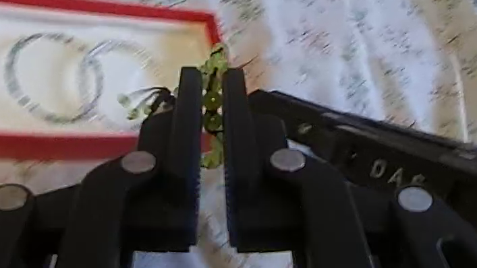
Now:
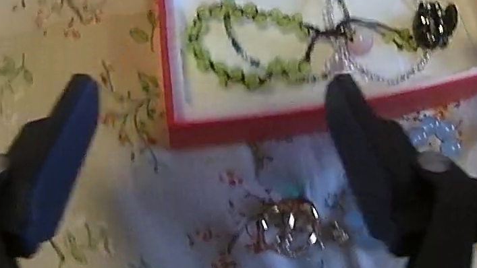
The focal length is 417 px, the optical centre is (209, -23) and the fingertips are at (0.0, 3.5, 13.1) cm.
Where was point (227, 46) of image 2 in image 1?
[4, 87]
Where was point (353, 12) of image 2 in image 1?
[104, 75]
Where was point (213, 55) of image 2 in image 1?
out of view
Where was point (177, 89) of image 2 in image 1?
out of view
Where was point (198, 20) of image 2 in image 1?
out of view
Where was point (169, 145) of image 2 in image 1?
out of view
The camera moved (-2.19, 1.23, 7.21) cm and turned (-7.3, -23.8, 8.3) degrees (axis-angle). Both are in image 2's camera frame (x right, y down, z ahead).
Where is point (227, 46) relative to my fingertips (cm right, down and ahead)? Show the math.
Same point in image 1: (4, 87)
Lens distortion: too large to triangulate
Depth by eye ≈ 17.4 cm
Right of the camera = (x - centre x) · depth / focal length = (227 - 209) · 17.4 / 417 = 0.8 cm
Down from the camera = (y - centre y) · depth / focal length = (46 - (-23)) · 17.4 / 417 = 2.9 cm
From the fingertips = (right, down, depth) - fingertips = (0.8, 2.9, 17.4) - (0.0, 3.5, 13.1) = (0.8, -0.6, 4.3) cm
Between the fingers? no
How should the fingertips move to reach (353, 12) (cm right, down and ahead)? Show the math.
Same point in image 1: (104, 75)
Lens distortion: too large to triangulate
Depth by eye ≈ 19.2 cm
Right of the camera ≈ 7.0 cm
Down from the camera ≈ 1.7 cm
From the fingertips = (right, down, depth) - fingertips = (7.0, 1.7, 19.2) - (0.0, 3.5, 13.1) = (7.0, -1.8, 6.1) cm
Between the fingers? no
